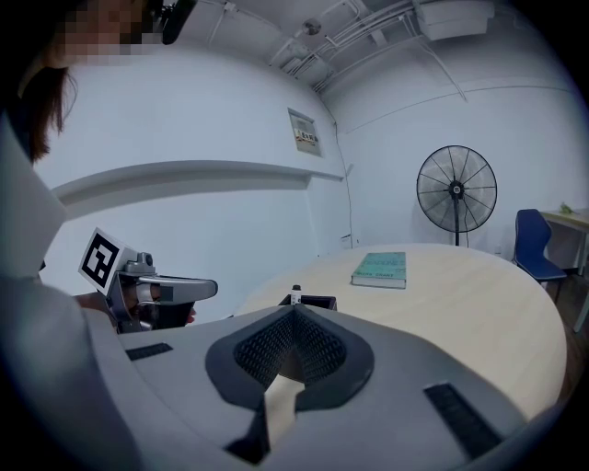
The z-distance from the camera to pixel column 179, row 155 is 58.8 cm.
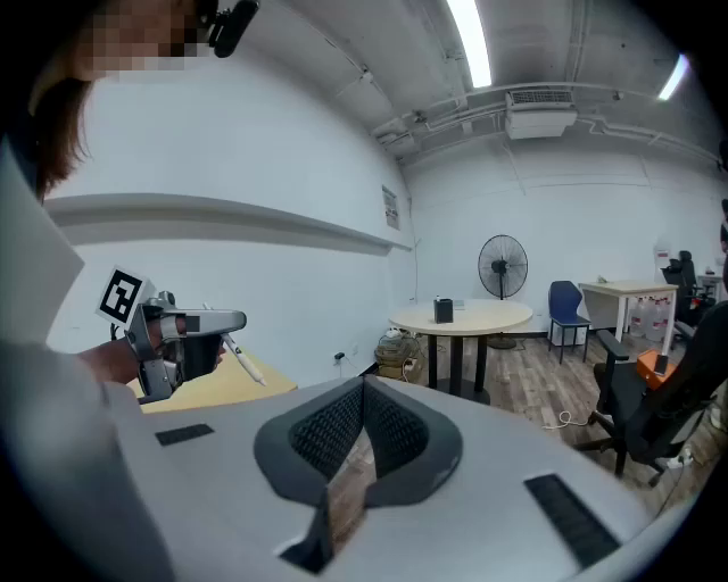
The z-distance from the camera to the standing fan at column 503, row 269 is 179.4 cm.
